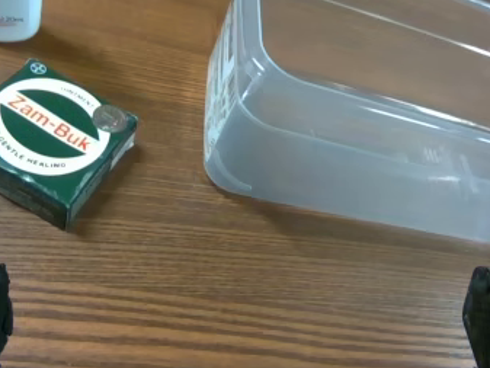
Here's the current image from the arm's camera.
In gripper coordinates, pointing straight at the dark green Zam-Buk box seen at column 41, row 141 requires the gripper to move down.
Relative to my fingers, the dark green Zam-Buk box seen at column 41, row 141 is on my left.
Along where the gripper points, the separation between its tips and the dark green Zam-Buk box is 11.9 cm.
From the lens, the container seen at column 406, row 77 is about 36.3 cm away.
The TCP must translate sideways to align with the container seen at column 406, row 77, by 12.7 cm to the right.
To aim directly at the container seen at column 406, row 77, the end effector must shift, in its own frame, down.
